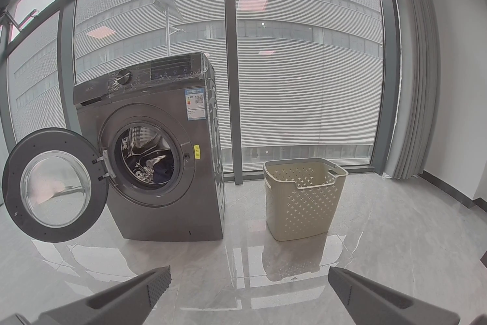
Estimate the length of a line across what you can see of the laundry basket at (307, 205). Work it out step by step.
Actual span: about 42.4 cm
Opposite edges: (304, 158), (309, 236)
Span in pixels = sqrt((309 - 304)^2 + (236 - 158)^2) = 78 px
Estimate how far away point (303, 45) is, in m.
1.06
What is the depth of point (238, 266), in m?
0.71
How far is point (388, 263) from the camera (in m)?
0.63
